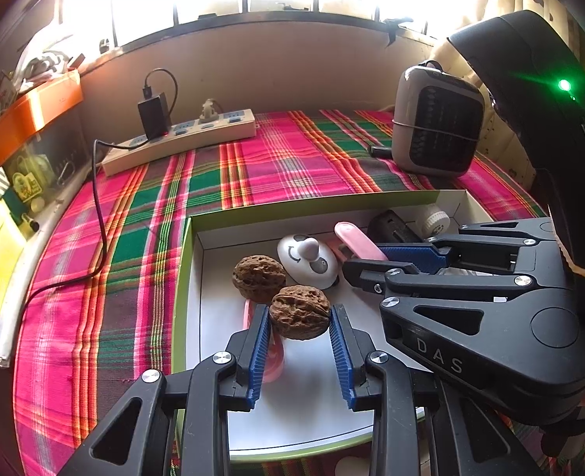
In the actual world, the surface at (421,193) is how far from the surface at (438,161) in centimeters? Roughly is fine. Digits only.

11

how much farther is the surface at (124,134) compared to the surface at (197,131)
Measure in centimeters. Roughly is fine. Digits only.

9

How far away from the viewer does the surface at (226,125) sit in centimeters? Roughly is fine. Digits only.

31

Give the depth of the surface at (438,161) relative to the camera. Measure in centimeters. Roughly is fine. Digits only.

24

